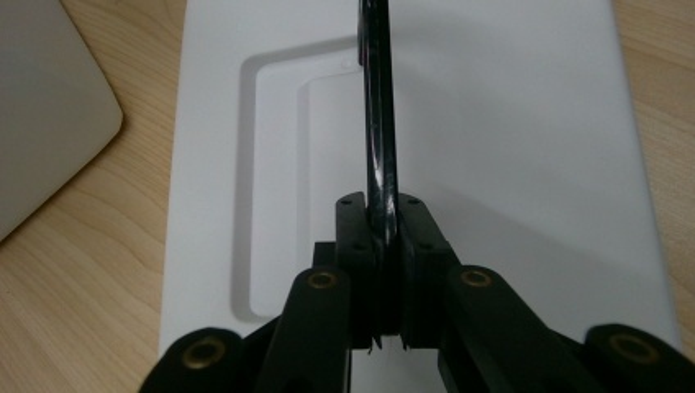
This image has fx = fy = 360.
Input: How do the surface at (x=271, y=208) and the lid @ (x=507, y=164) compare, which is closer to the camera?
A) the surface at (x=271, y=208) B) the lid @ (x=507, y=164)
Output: B
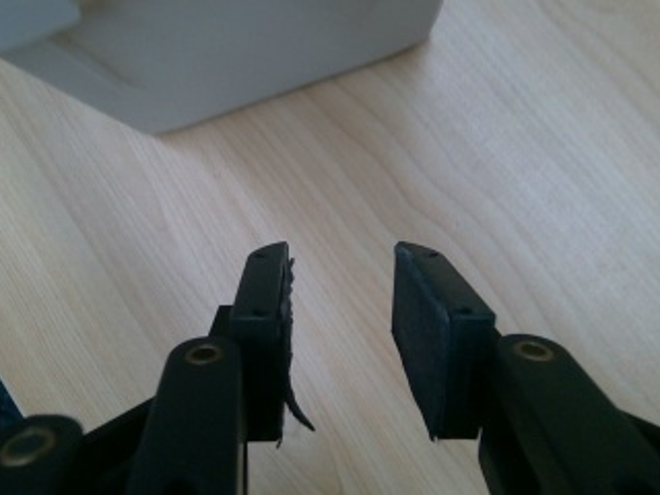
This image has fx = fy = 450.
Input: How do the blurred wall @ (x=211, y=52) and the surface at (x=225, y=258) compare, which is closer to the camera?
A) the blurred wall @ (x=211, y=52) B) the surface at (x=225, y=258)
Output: A
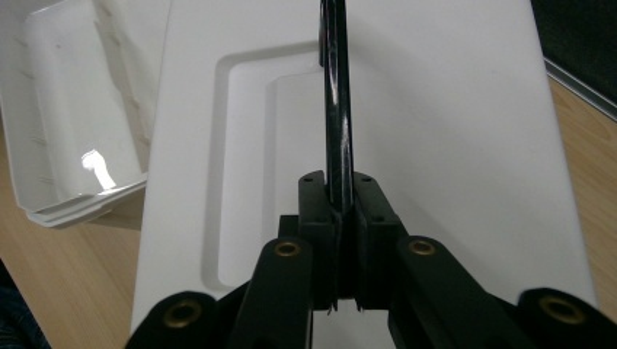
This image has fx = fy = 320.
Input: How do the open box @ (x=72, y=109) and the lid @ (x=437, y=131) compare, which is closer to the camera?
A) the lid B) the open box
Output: A
